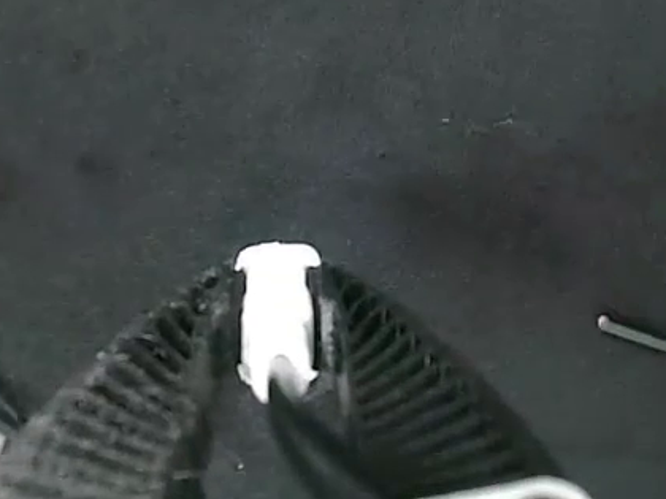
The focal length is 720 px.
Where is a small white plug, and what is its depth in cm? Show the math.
Position in the image: (278, 304)
Edges: (241, 323), (312, 320)
Apparent span = √((312 - 241)² + (323 - 320)²) = 71 px
Real span ≈ 1.2 cm
Distance = focal length · real span / apparent span = 720 · 1.2 / 71 = 12.2 cm
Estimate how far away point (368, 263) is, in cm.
18.3
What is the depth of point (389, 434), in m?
0.091
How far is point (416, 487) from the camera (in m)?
0.083
